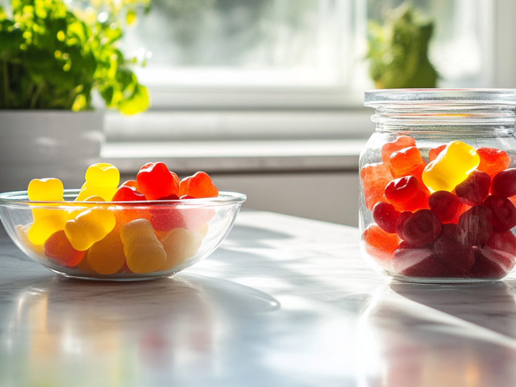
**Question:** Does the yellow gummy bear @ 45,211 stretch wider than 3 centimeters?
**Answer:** no

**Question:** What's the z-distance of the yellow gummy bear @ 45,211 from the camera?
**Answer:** 49.6 centimeters

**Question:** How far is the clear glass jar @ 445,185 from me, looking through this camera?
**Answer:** 47.1 centimeters

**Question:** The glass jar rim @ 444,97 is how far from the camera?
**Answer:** 48.8 centimeters

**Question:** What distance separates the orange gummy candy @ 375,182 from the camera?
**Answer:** 50.1 centimeters

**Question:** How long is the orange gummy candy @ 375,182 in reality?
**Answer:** 2.2 centimeters

